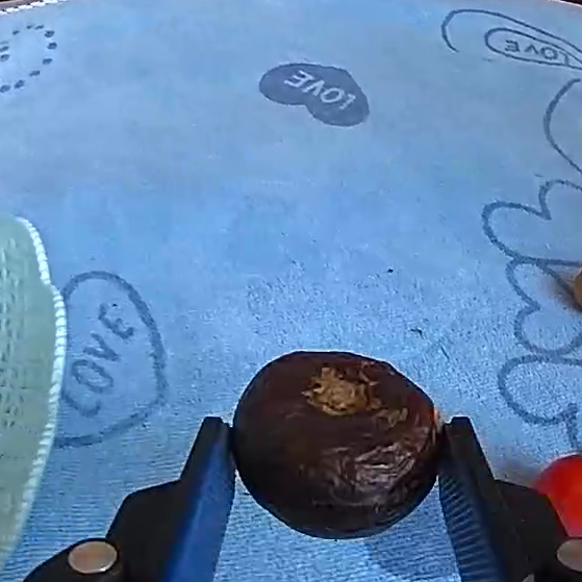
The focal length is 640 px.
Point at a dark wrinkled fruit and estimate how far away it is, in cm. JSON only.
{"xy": [336, 444], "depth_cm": 10.7}
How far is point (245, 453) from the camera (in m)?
0.111
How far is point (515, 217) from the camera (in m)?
0.303
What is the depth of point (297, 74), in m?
0.400
